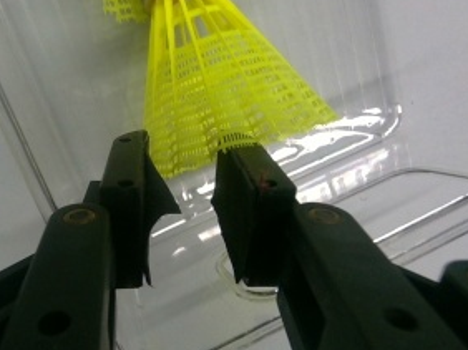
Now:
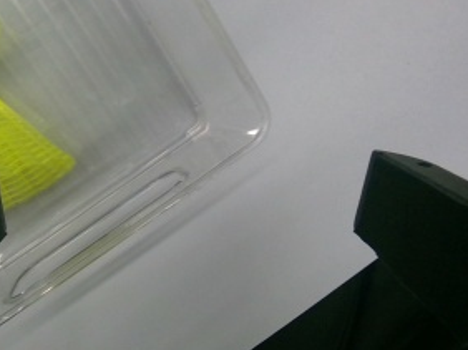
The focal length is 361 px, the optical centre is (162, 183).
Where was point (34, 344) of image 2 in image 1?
[145, 347]
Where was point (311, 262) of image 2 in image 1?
hidden
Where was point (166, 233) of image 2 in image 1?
hidden
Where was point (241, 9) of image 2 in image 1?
[467, 9]
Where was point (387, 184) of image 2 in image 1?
on the gripper
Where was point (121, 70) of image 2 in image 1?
[336, 42]
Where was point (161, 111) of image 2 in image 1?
[359, 102]
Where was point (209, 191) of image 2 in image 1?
[376, 203]
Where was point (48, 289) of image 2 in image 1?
[182, 283]
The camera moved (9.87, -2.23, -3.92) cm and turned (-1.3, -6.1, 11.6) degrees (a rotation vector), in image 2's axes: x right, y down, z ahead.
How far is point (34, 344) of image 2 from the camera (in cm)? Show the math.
In image 1: (145, 347)
Lens distortion: small
Without the rotation = (145, 347) rotated by (1.3, 6.1, -11.6) degrees = (216, 334)
Parallax in x = 216 - 34 = 182 px
Pixels from centre = 216 - 162 = 54 px
Depth = (focal length * move right - pixels from centre * move ahead) / parallax = (361 * 9.87 - 54 * (-3.92)) / 182 = (3563.07 - (-211.68)) / 182 = 3774.75 / 182 = 20.7 cm
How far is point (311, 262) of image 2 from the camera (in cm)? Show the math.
In image 1: hidden, so can't triangulate
Depth ≈ 22.8 cm
